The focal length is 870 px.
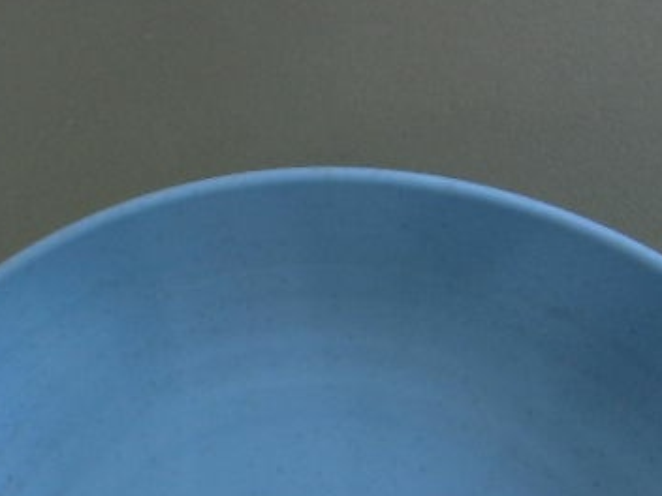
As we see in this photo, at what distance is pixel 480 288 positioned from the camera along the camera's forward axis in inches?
6.66

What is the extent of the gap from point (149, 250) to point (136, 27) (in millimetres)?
59

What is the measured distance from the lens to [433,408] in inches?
6.84

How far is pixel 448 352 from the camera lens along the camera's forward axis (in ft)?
0.57

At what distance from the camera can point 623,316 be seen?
165mm

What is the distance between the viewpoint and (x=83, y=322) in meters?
0.17

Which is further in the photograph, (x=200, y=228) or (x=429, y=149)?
(x=429, y=149)

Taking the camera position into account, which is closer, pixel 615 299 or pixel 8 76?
pixel 615 299

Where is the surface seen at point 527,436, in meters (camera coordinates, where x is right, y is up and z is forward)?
(0.038, -0.037, 0.172)

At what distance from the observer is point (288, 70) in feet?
0.63

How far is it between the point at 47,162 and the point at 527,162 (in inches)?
4.13

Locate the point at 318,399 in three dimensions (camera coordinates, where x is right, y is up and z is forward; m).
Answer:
(-0.002, -0.031, 0.175)

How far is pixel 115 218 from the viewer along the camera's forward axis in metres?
0.16

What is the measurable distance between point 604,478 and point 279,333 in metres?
0.07

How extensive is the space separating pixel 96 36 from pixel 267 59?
0.04 metres

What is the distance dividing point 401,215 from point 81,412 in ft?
0.25

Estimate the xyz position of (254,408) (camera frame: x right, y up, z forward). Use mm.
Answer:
(-16, -33, 176)

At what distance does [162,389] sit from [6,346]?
0.03 metres

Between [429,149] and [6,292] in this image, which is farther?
[429,149]

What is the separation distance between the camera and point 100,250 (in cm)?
16.5

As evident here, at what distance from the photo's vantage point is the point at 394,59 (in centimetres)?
18.9
